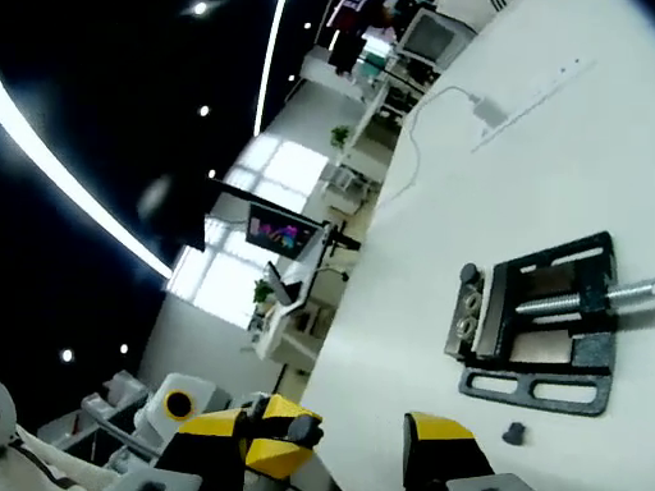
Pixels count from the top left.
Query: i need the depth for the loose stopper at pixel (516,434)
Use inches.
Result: 4.9 in or so.
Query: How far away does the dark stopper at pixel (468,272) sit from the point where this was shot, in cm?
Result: Its depth is about 20.8 cm.
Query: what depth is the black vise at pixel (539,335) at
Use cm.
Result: About 14.3 cm from the camera.
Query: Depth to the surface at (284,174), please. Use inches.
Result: Roughly 181.7 in.
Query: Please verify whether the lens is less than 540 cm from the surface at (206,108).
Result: Yes.
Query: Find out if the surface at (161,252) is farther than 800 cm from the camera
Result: No.
